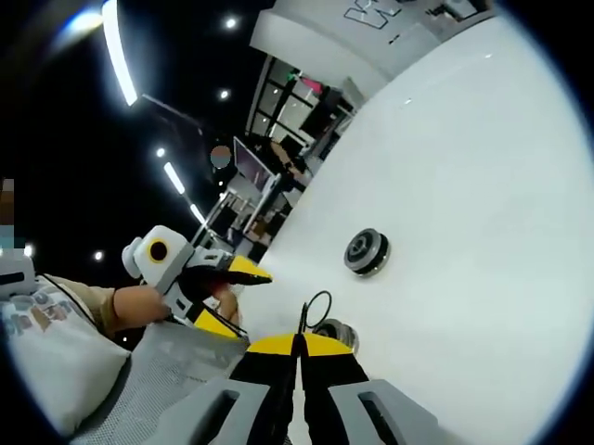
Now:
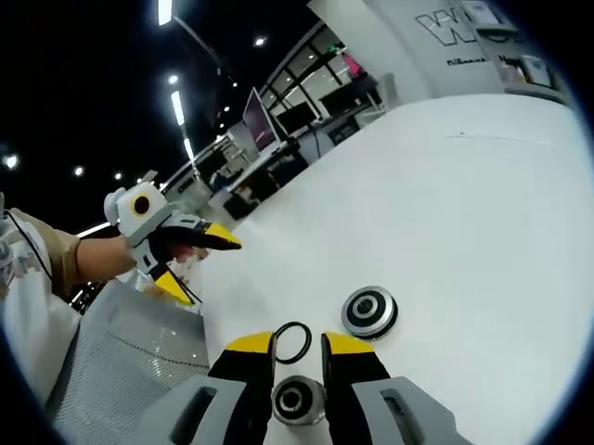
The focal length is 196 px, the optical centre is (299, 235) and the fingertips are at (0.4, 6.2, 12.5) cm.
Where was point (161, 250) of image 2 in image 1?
[194, 290]
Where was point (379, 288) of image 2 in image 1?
[368, 229]
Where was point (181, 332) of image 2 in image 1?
[230, 356]
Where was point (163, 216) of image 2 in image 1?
[186, 256]
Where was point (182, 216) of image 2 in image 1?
[205, 252]
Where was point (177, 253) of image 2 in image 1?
[212, 290]
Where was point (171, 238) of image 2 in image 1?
[200, 277]
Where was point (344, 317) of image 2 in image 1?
[346, 261]
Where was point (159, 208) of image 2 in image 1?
[178, 249]
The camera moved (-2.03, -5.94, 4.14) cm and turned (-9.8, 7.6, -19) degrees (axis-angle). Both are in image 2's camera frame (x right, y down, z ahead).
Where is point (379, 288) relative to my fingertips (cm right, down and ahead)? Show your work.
Match in image 1: (368, 229)
Lens distortion: small
Corrected for the turn = (368, 229) rotated by (9.8, -7.6, 19) degrees = (345, 215)
Shift in y = 215 - 288 = -73 px
Pixels from centre = 215 - 235 = -20 px
Depth = (focal length × move down - pixels from centre × move ahead) / shift = (196 × (-5.94) - (-20) × 4.14) / (-73) = (-1164.24 - (-82.8)) / (-73) = -1081.44 / (-73) = 14.8 cm
Right of the camera ≈ 6.6 cm
Down from the camera ≈ 4.4 cm
From the fingertips = (right, down, depth) - fingertips = (6.6, 4.4, 14.8) - (0.4, 6.2, 12.5) = (6.2, -1.8, 2.3) cm
Is that point where the fingertips would close? no
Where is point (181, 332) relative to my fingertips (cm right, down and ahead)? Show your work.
Match in image 1: (230, 356)
Lens distortion: too large to triangulate
Estimated depth ≈ 25.6 cm
Right of the camera ≈ -19.7 cm
Down from the camera ≈ 16.2 cm
From the fingertips = (right, down, depth) - fingertips = (-19.7, 16.2, 25.6) - (0.4, 6.2, 12.5) = (-20.1, 10.0, 13.1) cm
Is that point where the fingertips would close? no
